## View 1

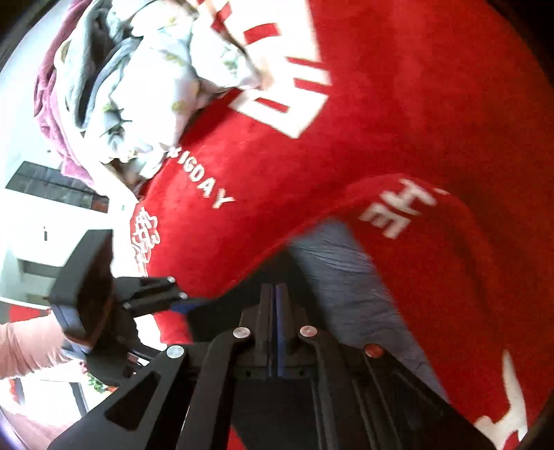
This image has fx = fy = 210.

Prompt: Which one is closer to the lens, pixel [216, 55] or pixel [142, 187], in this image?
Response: Pixel [216, 55].

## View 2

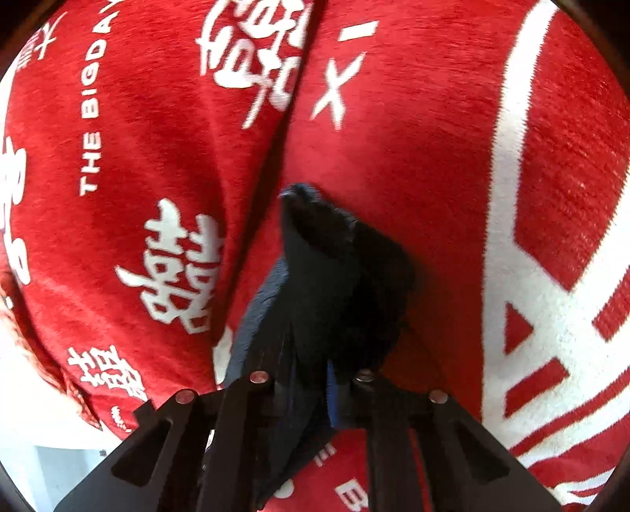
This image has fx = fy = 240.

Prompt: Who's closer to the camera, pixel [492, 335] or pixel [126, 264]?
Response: Pixel [492, 335].

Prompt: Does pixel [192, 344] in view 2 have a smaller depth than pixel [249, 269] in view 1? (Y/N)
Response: N.

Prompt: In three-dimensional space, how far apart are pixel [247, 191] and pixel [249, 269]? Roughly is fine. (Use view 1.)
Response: 91 mm.

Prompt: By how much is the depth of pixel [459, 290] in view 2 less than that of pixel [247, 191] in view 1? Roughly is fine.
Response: 149 mm.

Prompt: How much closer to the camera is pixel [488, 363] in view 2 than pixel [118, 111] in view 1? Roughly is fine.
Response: 136 mm.

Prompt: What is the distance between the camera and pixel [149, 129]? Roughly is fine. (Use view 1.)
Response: 251 mm.

